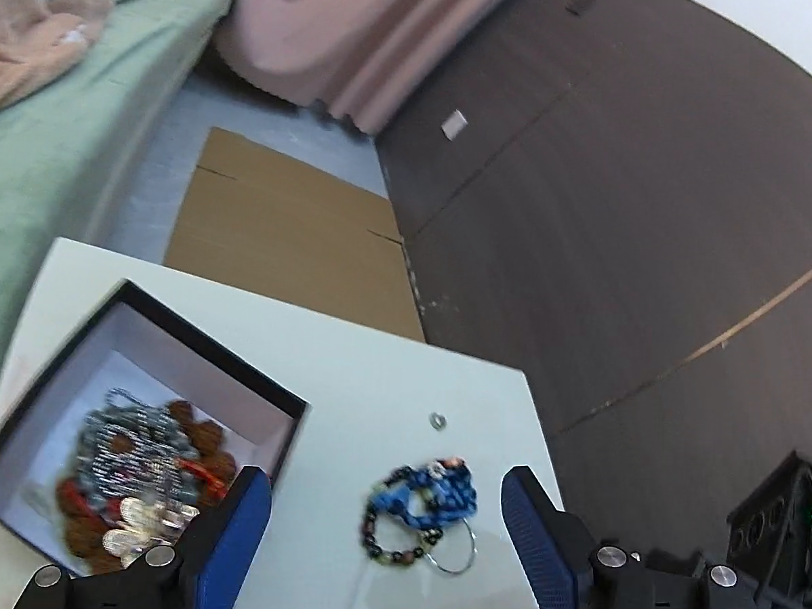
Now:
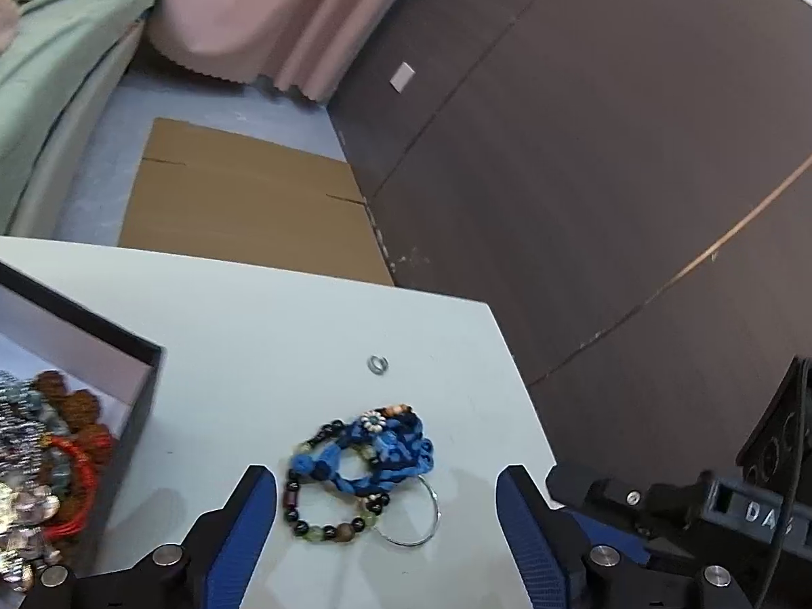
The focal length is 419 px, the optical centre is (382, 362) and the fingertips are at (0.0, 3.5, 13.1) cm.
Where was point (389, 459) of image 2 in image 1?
[446, 502]
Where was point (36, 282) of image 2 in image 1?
[190, 325]
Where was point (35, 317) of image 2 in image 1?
[170, 349]
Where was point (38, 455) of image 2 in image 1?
[174, 476]
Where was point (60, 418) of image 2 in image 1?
[191, 445]
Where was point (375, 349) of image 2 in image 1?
[434, 406]
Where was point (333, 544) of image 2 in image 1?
[398, 566]
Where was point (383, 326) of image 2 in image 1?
[439, 387]
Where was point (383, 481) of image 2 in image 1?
[441, 519]
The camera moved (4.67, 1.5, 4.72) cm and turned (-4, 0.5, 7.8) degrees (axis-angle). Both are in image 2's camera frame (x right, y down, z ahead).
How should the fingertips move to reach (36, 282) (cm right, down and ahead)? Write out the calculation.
Match in image 1: (190, 325)
Lens distortion: too large to triangulate
Depth by eye ≈ 11.9 cm
Right of the camera ≈ -13.5 cm
Down from the camera ≈ -3.1 cm
Offset = (right, down, depth) - fingertips = (-13.5, -3.1, 11.9) - (0.0, 3.5, 13.1) = (-13.5, -6.6, -1.2) cm
If I closed now, would that point be between the fingertips? no
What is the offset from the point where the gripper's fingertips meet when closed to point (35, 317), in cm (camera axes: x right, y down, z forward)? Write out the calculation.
Match in image 1: (170, 349)
Lens distortion: too large to triangulate
Depth by eye ≈ 12.9 cm
Right of the camera ≈ -14.5 cm
Down from the camera ≈ -1.9 cm
Offset = (right, down, depth) - fingertips = (-14.5, -1.9, 12.9) - (0.0, 3.5, 13.1) = (-14.5, -5.4, -0.2) cm
If I closed now, would that point be between the fingertips? no
